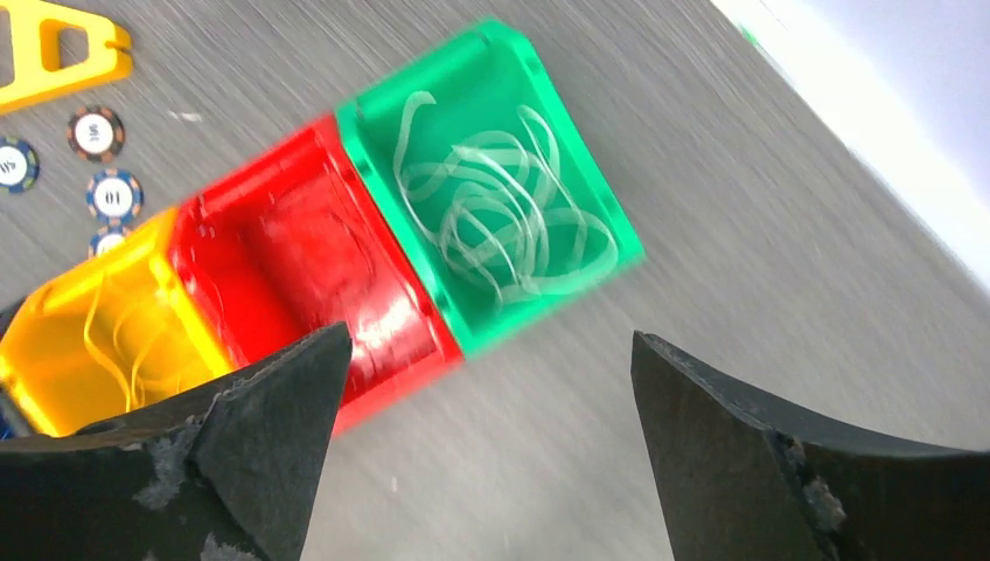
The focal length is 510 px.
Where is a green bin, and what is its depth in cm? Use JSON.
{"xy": [493, 195], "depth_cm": 36.1}
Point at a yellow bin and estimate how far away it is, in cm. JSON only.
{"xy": [107, 344], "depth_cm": 34.1}
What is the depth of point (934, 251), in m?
0.369
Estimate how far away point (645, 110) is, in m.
0.362
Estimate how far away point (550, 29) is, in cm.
35.9
